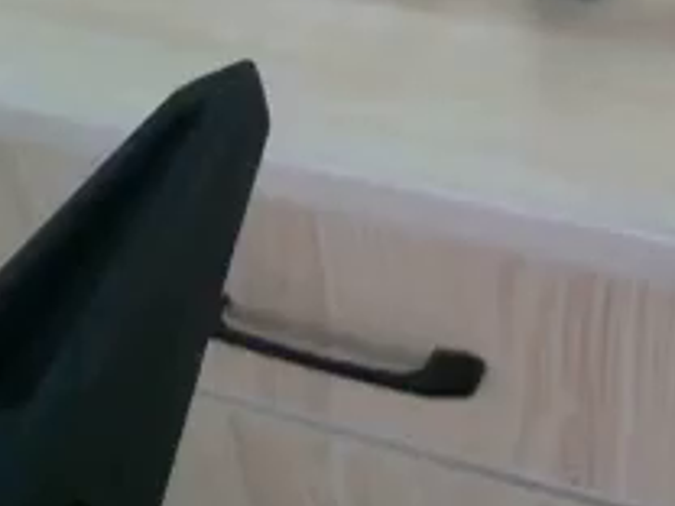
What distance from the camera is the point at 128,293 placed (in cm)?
9.4

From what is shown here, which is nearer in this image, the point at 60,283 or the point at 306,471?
the point at 60,283

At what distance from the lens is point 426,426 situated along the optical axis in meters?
0.441

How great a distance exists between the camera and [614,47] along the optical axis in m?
0.408

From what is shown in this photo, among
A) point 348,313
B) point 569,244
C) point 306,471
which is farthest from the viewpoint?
point 306,471

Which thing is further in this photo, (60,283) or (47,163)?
(47,163)

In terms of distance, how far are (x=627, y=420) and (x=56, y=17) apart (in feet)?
0.960

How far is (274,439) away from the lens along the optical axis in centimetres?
50.8

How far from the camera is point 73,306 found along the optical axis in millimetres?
97

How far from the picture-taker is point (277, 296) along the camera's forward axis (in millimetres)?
420

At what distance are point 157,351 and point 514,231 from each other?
0.259 m

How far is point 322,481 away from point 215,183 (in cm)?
42.0

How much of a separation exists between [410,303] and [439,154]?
5.4 centimetres

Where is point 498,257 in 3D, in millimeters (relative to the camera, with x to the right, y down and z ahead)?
(52, 2, 346)

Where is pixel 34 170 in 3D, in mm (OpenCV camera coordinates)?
(-111, -33, 440)

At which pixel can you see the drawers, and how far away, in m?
(644, 332), 0.339 m

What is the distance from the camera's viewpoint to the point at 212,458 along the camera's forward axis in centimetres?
55.2

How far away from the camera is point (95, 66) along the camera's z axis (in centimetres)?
45.3
